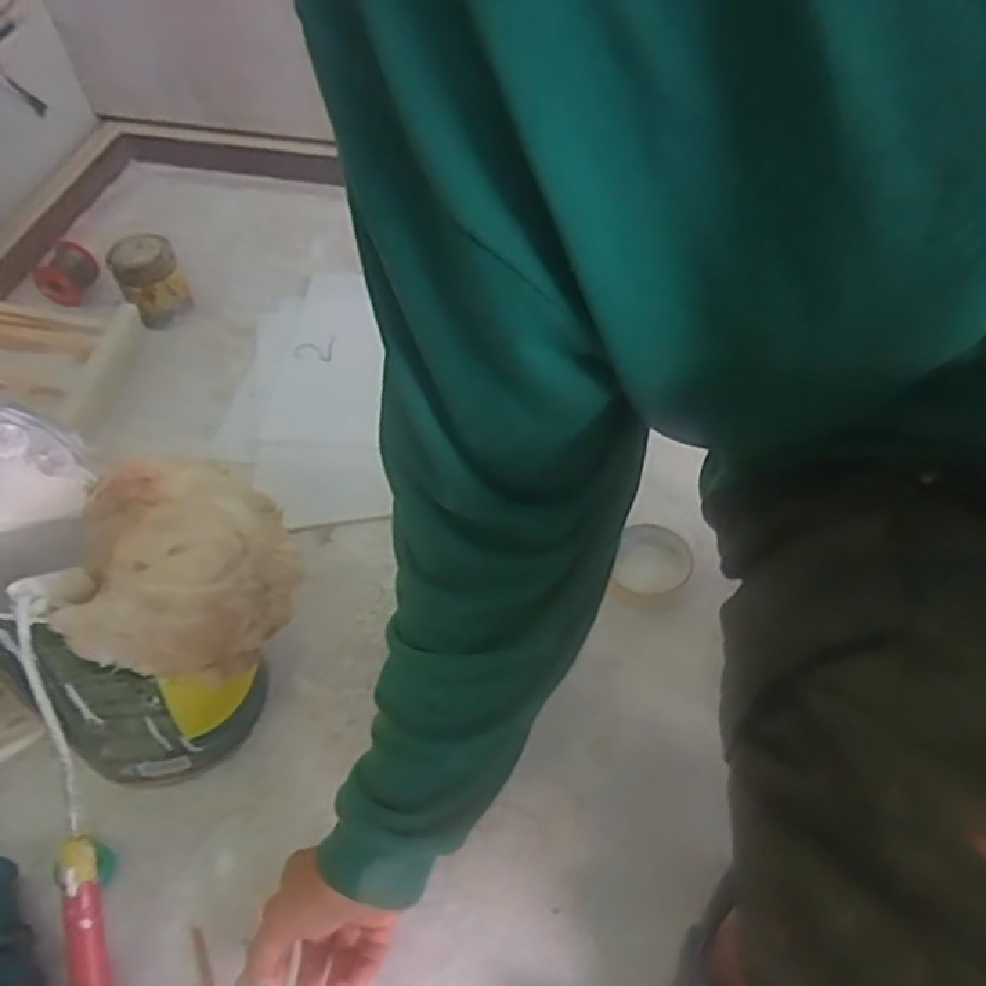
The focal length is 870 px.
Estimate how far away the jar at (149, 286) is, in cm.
98.8
